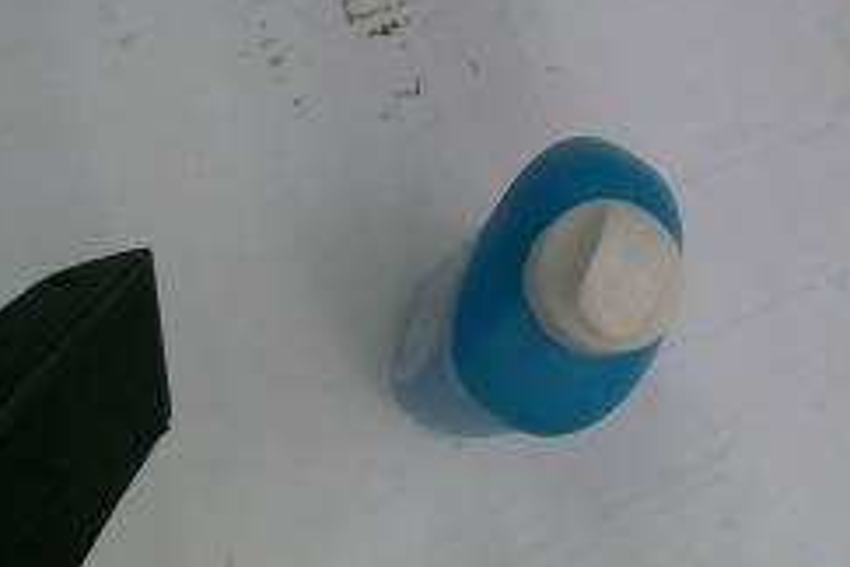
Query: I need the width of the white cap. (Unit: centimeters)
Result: 3.3
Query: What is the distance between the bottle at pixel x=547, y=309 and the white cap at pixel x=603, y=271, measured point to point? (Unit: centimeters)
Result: 1.6
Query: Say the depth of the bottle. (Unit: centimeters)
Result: 16.1
